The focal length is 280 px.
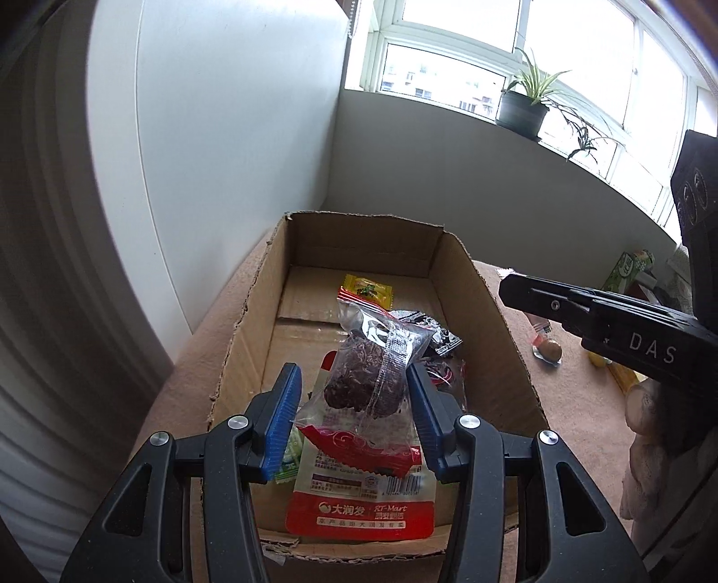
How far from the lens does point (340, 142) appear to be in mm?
641

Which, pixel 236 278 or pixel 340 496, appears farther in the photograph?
pixel 236 278

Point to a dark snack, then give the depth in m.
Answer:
(366, 381), 0.106 m

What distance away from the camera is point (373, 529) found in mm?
101

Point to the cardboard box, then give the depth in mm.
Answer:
[489,323], 186 mm

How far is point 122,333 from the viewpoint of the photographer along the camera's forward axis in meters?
0.161

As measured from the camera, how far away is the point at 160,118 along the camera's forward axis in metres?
0.111

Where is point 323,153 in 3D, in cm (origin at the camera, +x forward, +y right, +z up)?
(57.2, -7.1, 33.4)

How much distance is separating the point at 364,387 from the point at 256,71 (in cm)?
29.9

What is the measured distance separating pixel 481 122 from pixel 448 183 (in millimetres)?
200

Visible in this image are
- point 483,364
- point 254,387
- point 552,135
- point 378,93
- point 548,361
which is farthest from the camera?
point 552,135

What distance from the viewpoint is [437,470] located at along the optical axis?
0.220 ft

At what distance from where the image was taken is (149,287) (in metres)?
0.141

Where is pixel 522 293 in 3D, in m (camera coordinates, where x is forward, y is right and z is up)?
(0.124, 0.087, 0.002)

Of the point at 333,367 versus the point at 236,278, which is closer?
the point at 333,367

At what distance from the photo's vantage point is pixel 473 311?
20.9cm

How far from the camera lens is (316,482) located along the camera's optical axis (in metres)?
0.112

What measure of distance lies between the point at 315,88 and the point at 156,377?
0.500m

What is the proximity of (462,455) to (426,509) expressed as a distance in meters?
0.079
